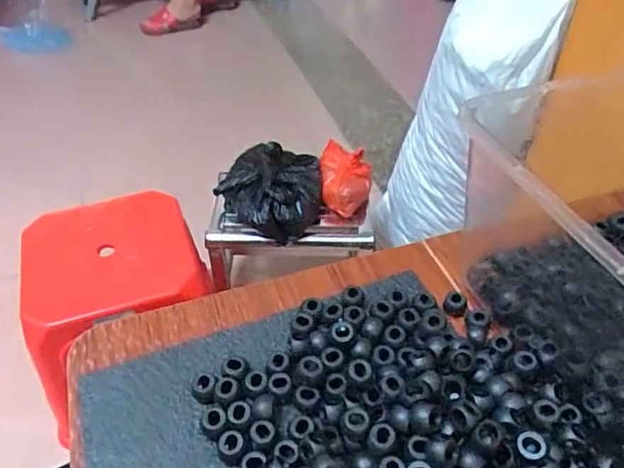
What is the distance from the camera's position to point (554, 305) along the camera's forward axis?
0.382m

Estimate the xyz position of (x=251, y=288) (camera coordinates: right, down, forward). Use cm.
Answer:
(-4.7, 4.2, 41.2)

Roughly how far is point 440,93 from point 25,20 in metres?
1.809

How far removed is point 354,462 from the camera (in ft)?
0.966

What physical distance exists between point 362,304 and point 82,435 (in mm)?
197

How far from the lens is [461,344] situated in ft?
1.116

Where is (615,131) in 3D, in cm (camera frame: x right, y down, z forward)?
(37.4, -12.6, 65.8)

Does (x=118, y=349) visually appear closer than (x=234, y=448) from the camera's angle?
No

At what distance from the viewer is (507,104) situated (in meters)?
0.659

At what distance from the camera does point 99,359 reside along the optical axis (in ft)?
1.200

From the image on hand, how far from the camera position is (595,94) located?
632mm

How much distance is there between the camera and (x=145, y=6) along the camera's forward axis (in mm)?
2649

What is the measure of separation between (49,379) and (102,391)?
0.442m

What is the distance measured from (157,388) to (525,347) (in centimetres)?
24.1

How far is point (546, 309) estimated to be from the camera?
38.0 cm

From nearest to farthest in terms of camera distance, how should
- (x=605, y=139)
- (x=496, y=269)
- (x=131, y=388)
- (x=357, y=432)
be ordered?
(x=357, y=432) → (x=131, y=388) → (x=496, y=269) → (x=605, y=139)

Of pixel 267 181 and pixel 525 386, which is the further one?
pixel 267 181

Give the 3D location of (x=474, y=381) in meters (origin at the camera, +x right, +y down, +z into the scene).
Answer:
(0.098, 0.090, 0.324)

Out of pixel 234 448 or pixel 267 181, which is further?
pixel 267 181

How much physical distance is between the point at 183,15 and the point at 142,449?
2225 millimetres

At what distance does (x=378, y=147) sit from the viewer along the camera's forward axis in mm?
1501

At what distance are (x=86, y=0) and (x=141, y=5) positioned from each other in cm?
29.0

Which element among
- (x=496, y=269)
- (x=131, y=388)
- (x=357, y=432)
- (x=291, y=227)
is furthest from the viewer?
(x=291, y=227)
